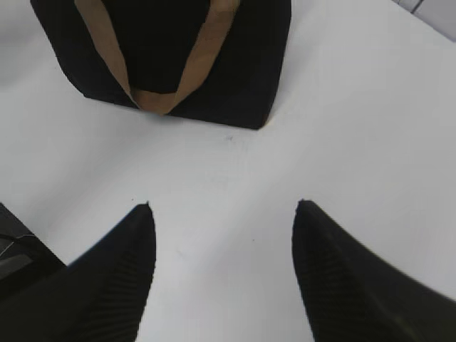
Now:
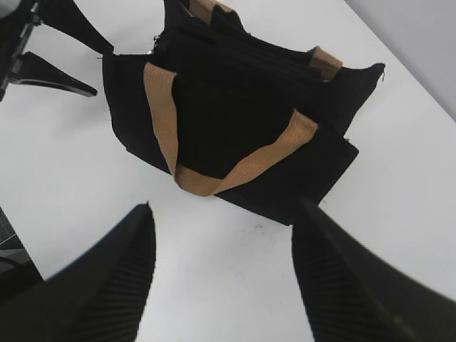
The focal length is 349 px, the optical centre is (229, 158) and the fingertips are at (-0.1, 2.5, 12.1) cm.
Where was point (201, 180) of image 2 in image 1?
[159, 100]
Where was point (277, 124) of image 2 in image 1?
out of view
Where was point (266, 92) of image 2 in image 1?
out of view
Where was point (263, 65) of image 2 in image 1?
out of view
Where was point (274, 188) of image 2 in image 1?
[229, 83]
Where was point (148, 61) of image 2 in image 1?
out of view
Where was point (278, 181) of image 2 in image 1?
[230, 72]
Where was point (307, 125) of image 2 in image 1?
out of view
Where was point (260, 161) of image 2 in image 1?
[207, 50]
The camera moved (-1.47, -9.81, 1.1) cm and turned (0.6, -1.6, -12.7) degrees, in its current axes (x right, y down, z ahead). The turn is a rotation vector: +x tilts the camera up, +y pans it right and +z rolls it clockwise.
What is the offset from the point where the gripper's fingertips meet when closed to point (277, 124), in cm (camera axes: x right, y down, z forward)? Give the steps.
In image 1: out of view, so can't triangulate
Depth ~ 29.0 cm
Right of the camera = (x - centre x) * depth / focal length = (277 - 229) * 29.0 / 349 = 4.0 cm
Down from the camera = (y - centre y) * depth / focal length = (124 - 158) * 29.0 / 349 = -2.8 cm
From the fingertips = (right, down, depth) - fingertips = (4.0, -2.8, 29.0) - (-0.1, 2.5, 12.1) = (4.1, -5.3, 16.9) cm
Is that point where the fingertips would close? no
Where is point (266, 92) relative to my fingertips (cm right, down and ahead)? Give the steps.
In image 1: out of view, so can't triangulate
Depth ~ 28.7 cm
Right of the camera = (x - centre x) * depth / focal length = (266 - 229) * 28.7 / 349 = 3.0 cm
Down from the camera = (y - centre y) * depth / focal length = (92 - 158) * 28.7 / 349 = -5.4 cm
From the fingertips = (right, down, depth) - fingertips = (3.0, -5.4, 28.7) - (-0.1, 2.5, 12.1) = (3.1, -7.9, 16.6) cm
Is that point where the fingertips would close? no
